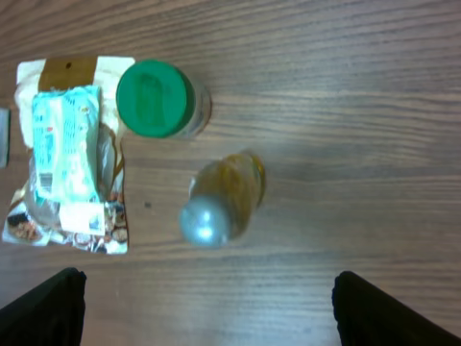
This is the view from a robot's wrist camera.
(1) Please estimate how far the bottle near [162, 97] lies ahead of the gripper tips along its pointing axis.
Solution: 19.0 centimetres
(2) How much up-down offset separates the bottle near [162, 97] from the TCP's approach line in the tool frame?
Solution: Up 1.9 centimetres
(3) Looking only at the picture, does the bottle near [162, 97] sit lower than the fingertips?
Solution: No
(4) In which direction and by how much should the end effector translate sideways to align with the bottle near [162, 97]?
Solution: Left 4.6 centimetres
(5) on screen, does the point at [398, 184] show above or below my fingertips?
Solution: Above
